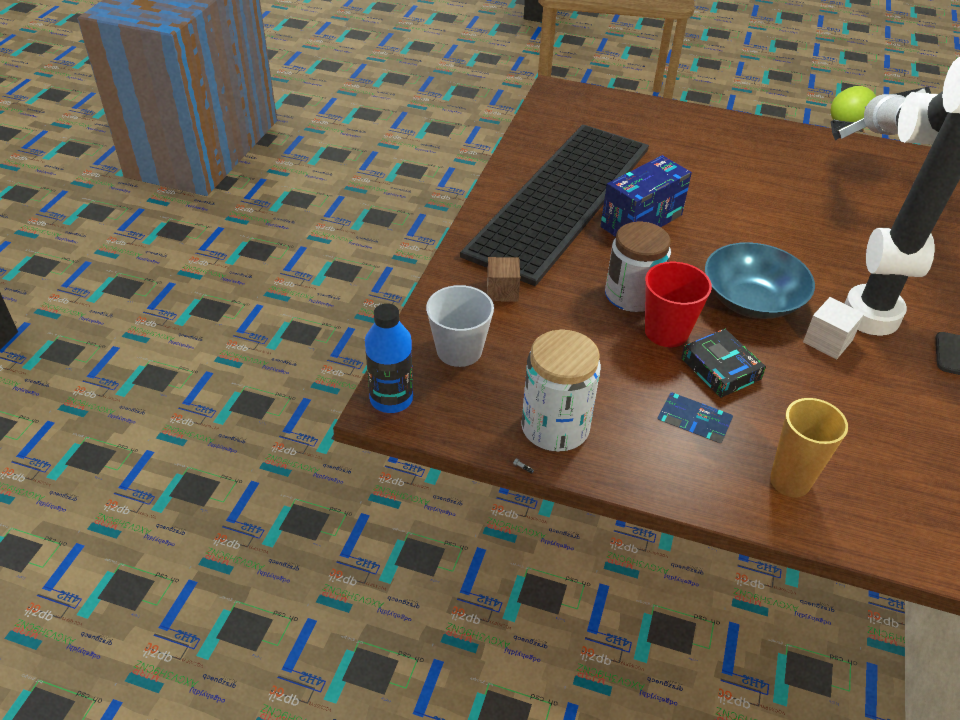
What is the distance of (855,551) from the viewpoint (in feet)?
3.446

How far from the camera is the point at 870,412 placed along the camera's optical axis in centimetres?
120.2

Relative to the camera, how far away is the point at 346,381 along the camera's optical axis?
2.152 metres

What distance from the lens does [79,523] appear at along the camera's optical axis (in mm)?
1855

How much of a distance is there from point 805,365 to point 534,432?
41.1 centimetres

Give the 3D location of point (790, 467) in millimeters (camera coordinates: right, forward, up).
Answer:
(360, 1065, -125)

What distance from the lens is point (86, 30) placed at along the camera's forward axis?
93.51 inches

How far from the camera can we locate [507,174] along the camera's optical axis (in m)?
1.566

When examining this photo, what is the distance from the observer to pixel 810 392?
48.22 inches

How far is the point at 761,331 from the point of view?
4.286ft

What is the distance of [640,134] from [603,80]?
163.3 centimetres

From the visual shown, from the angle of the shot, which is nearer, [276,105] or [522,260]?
[522,260]

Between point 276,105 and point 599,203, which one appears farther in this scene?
point 276,105

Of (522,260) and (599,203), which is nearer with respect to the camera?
(522,260)

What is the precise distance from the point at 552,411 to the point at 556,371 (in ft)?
0.193

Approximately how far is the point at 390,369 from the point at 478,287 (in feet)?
0.932

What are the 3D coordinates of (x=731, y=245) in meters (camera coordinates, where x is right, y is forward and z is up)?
(0.375, 1.371, 0.171)
